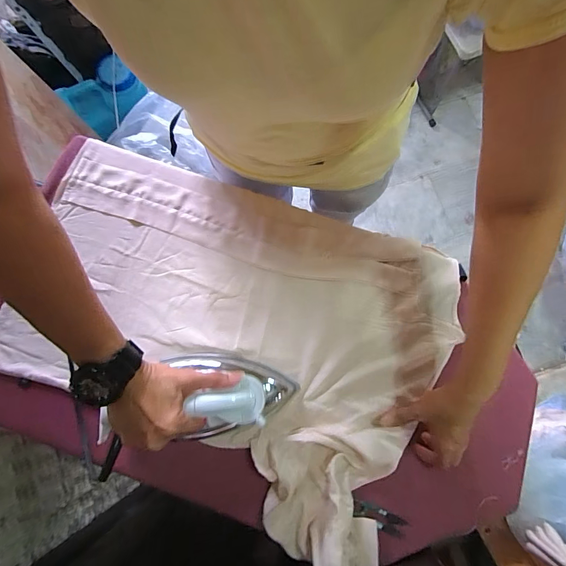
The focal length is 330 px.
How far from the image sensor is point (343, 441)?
0.459 meters

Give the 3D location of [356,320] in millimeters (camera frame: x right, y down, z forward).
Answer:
(114, 58, 508)

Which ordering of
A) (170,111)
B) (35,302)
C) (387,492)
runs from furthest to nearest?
1. (170,111)
2. (387,492)
3. (35,302)

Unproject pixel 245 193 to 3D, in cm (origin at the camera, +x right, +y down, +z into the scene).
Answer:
(-6.2, -15.2, 56.7)

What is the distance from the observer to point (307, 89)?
249 millimetres

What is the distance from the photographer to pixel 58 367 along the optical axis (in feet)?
1.685

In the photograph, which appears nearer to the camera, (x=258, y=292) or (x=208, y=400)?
(x=208, y=400)

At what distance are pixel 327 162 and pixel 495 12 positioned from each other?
10.95 inches

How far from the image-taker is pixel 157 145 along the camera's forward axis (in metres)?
1.027

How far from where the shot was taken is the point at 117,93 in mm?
1110

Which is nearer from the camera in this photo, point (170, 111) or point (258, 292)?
point (258, 292)

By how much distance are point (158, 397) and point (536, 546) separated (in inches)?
39.47

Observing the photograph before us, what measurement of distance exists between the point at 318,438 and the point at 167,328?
274 mm

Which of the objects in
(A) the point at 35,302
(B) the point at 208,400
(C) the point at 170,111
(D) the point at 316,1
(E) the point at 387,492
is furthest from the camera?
(C) the point at 170,111

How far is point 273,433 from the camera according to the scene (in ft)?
1.569

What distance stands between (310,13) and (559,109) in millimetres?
177

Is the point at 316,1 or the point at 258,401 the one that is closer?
the point at 316,1

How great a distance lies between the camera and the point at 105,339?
1.139 feet

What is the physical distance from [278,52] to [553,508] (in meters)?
1.241

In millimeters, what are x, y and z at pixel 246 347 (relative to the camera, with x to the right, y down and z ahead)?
(-54, 97, 511)

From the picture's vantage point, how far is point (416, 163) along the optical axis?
4.590 feet

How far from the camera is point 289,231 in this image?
21.43 inches

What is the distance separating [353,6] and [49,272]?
0.317 meters
